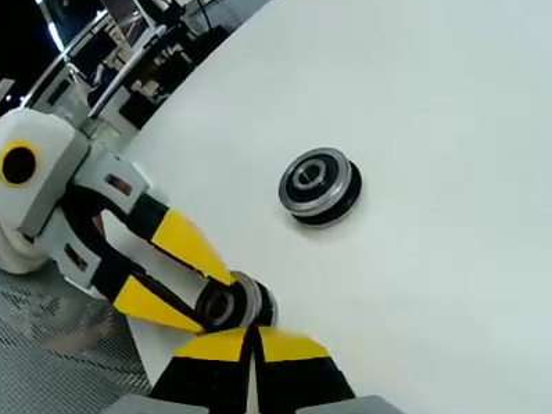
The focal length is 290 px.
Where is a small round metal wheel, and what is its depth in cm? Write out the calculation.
Location: (321, 186)
Opposite edges: (292, 216), (348, 160)
Span in pixels = sqrt((348 - 292)**2 + (216 - 160)**2) = 79 px
Actual span ~ 4.0 cm
Depth = focal length * actual span / span in pixels = 290 * 4.0 / 79 = 14.7 cm
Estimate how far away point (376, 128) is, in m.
0.166
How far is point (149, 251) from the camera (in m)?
0.254
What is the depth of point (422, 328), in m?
0.089
